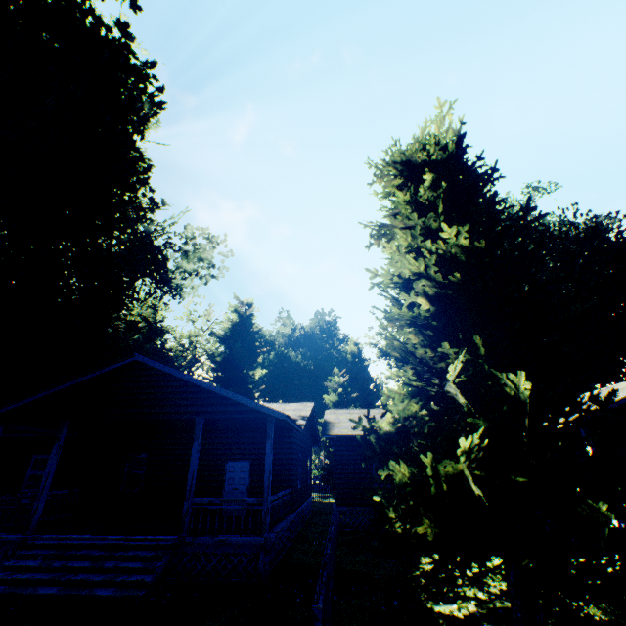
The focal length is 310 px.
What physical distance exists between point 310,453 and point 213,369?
21745 millimetres

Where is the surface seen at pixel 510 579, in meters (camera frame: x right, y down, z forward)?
(3.76, 5.08, 5.96)

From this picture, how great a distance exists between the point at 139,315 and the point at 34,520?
32.5 meters

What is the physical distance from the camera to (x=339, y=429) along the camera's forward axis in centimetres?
1734

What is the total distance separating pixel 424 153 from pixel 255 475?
48.2 ft

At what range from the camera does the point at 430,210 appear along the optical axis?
8883 mm

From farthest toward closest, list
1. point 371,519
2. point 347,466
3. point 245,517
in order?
point 347,466
point 245,517
point 371,519

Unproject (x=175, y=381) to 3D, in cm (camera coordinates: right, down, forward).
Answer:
(-506, 254, 1152)

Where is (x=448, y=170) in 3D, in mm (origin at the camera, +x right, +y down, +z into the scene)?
(3960, -4160, 9148)

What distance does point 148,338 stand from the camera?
116 ft

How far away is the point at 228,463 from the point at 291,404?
617cm

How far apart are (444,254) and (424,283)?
79cm

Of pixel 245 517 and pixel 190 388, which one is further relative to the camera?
pixel 245 517

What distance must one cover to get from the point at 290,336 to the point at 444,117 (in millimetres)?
64997

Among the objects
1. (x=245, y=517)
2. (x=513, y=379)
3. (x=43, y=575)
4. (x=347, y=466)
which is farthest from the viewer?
(x=347, y=466)

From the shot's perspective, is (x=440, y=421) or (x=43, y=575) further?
(x=43, y=575)

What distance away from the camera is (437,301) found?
7289 millimetres

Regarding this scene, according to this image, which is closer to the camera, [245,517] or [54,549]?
[54,549]

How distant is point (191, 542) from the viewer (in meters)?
9.35

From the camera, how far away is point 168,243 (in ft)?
88.8

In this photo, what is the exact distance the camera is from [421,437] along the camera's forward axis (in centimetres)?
745

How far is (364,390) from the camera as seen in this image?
5525 cm

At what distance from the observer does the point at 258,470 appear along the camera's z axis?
14.5 metres
